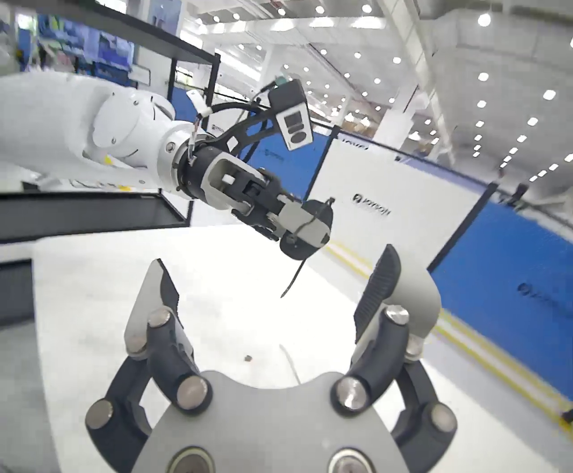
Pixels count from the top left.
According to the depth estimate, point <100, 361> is 26 cm from the camera.
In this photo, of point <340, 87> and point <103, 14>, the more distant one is point <340, 87>.
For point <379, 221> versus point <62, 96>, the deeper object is point <379, 221>.
